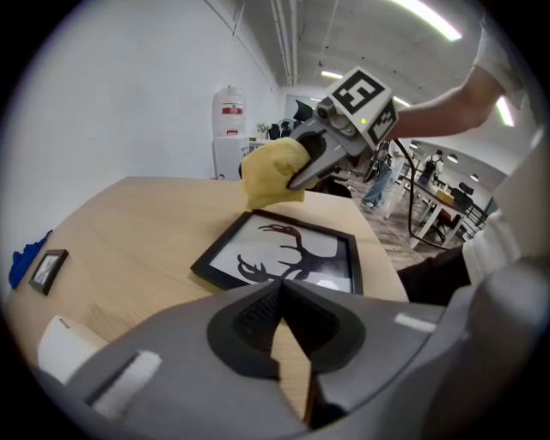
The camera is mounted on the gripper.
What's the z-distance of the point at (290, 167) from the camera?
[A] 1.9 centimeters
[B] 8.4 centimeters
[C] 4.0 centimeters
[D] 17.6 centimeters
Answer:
[D]
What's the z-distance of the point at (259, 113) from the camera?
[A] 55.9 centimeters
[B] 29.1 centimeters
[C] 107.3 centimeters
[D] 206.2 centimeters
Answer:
[D]
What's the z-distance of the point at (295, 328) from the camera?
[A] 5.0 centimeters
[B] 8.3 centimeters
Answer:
[B]
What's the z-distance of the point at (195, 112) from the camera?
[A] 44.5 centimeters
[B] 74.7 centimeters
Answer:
[B]
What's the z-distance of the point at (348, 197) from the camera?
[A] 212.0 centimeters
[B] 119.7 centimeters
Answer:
[B]
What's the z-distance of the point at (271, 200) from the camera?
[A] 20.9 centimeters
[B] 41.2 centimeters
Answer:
[A]
